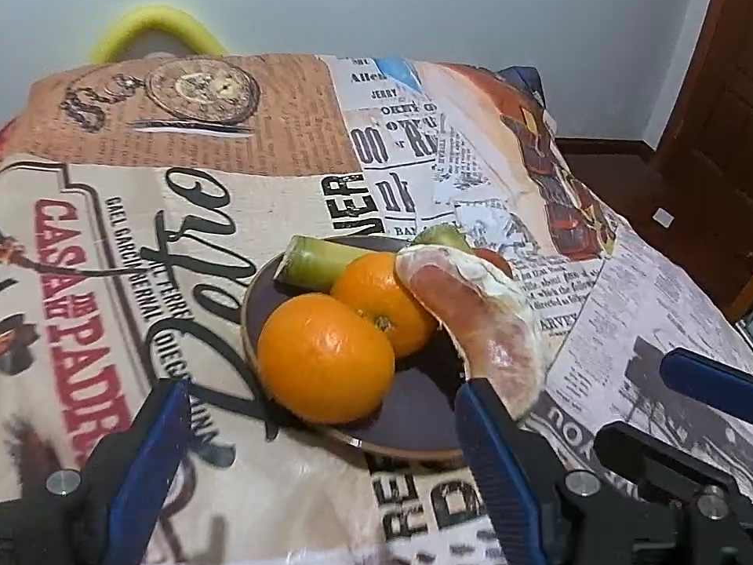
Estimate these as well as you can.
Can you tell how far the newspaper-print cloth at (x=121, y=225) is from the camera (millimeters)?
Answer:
359 millimeters
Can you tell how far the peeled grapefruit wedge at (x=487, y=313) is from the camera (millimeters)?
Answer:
235 millimeters
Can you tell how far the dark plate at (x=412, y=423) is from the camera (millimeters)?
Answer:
247 millimeters
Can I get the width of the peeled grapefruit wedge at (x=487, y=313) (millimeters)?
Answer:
45 millimeters
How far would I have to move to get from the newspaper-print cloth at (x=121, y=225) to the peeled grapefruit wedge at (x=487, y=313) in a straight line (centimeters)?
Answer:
27.9 centimeters
